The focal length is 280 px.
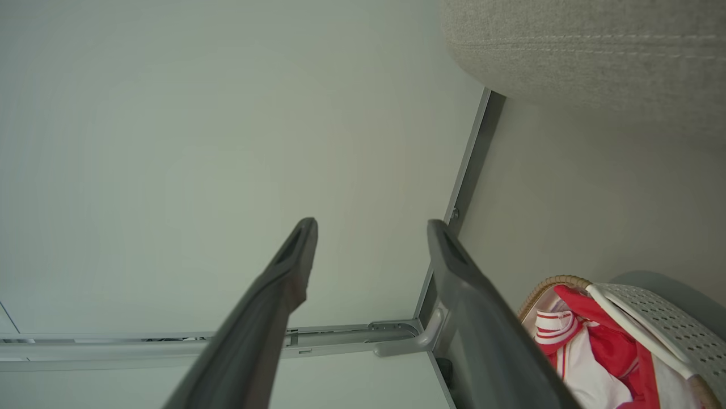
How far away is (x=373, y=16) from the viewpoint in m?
0.53

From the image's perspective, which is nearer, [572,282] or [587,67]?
[587,67]

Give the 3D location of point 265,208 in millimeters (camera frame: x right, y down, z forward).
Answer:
(-235, 10, 679)

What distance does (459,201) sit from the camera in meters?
0.85

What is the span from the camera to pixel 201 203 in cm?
64.0

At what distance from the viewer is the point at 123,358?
2.198ft

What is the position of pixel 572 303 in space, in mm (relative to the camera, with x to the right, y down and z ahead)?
(267, 126, 345)

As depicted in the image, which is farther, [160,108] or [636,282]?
[160,108]

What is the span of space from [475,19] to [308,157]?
1.508 feet

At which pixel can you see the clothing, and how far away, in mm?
(590, 352), 345 mm

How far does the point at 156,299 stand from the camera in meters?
0.73

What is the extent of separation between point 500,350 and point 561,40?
19.8 cm

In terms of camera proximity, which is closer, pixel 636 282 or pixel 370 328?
pixel 636 282

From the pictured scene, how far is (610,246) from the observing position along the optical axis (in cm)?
42.7

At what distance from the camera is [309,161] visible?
0.65 m

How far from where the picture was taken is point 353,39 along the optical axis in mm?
548

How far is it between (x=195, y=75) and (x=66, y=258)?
546 mm

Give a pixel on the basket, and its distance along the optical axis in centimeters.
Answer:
(657, 324), 26.2 centimeters

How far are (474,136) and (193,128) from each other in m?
0.64
